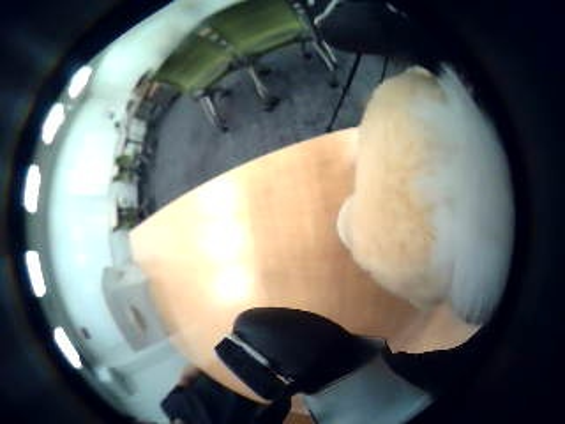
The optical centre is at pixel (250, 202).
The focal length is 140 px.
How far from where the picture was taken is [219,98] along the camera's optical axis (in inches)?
45.83

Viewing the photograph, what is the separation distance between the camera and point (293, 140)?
74.9cm

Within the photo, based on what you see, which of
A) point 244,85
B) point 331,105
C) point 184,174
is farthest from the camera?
point 184,174

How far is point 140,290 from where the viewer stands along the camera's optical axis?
0.900 feet

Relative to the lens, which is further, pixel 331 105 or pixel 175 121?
pixel 175 121

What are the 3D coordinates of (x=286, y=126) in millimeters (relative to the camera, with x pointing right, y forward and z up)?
(226, 776, 482)

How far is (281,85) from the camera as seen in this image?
2.601ft

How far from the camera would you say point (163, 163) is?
177.9 centimetres

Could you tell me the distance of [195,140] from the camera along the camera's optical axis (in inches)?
52.98

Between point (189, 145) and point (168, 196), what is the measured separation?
2.267 feet

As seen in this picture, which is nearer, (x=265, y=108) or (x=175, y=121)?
(x=265, y=108)

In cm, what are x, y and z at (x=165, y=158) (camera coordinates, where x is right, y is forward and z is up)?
(-127.3, 176.6, 66.6)

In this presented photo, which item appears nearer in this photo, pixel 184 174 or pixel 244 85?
pixel 244 85

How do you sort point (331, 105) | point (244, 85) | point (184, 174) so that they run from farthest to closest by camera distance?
1. point (184, 174)
2. point (244, 85)
3. point (331, 105)

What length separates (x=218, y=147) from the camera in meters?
1.119

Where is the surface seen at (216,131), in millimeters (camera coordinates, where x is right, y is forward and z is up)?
(-320, 1158, 661)

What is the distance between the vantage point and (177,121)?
1705 mm

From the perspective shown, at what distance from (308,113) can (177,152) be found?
5.053 feet

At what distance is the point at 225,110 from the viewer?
43.61 inches

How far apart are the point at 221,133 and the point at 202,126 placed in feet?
1.267

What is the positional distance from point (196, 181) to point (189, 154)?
1.225ft

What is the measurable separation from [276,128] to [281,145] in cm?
14.2

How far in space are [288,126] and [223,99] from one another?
0.832 meters
